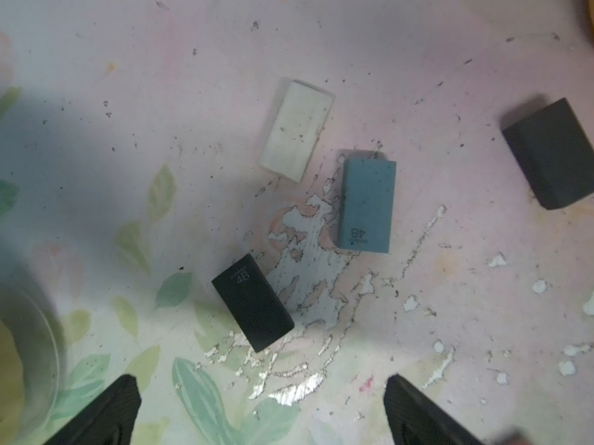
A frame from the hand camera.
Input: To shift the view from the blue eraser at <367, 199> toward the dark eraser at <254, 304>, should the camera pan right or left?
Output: left
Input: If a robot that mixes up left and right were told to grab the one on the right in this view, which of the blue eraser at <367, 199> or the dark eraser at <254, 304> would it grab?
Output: the dark eraser
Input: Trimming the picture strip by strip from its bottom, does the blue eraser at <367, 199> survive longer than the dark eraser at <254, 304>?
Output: yes
